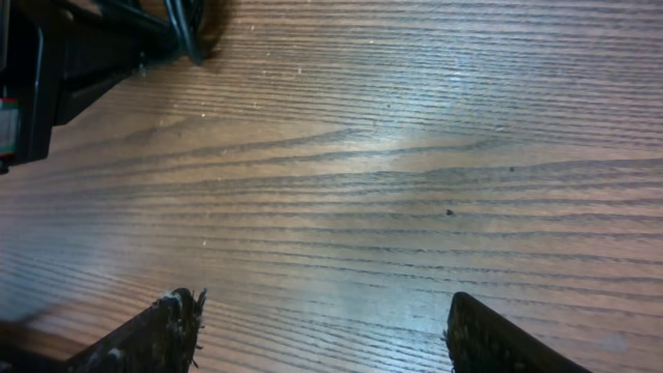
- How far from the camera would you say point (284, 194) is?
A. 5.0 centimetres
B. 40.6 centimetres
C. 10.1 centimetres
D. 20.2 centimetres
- D
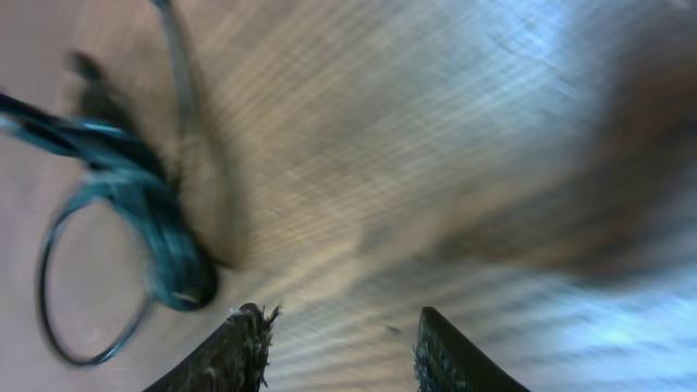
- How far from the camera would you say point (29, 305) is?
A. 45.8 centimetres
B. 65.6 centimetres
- B
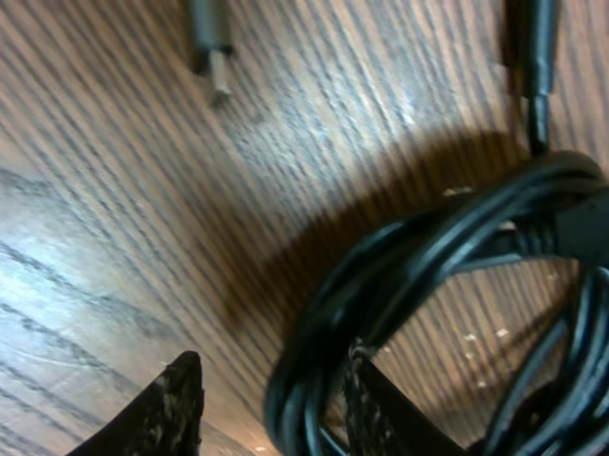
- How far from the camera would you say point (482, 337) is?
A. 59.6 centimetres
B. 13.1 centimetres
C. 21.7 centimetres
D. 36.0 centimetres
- B
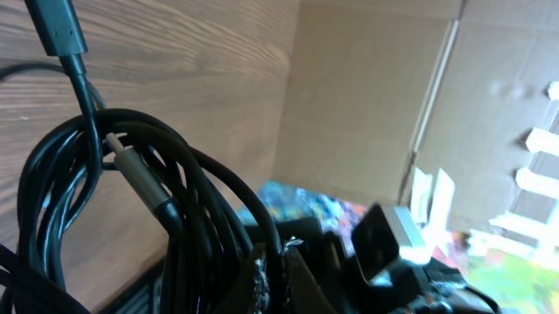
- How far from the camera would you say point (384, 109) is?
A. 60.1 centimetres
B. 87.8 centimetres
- B
